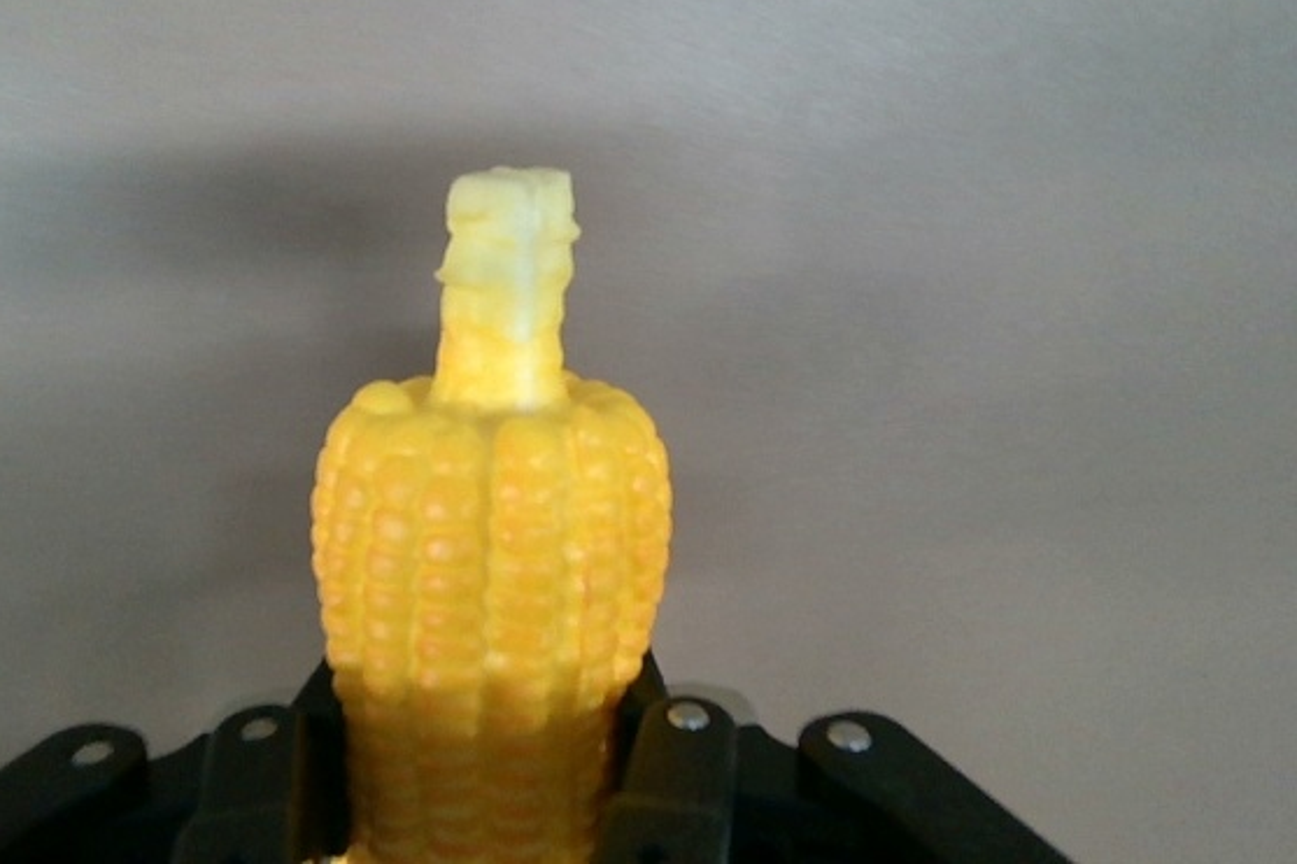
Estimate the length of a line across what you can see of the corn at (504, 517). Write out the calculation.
Physical size: about 4.8 cm
Opposite edges: (313, 517), (669, 517)
Size in the image = 669 - 313 = 356 px
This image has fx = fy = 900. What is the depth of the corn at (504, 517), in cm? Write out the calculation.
Depth = focal length * physical size / size in the image = 900 * 4.8 / 356 = 12.1 cm
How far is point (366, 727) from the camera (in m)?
0.116
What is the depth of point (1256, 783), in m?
0.238
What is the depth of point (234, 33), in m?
0.197
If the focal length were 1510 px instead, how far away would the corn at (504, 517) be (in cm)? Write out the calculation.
Depth = focal length * physical size / size in the image = 1510 * 4.8 / 356 = 20.4 cm
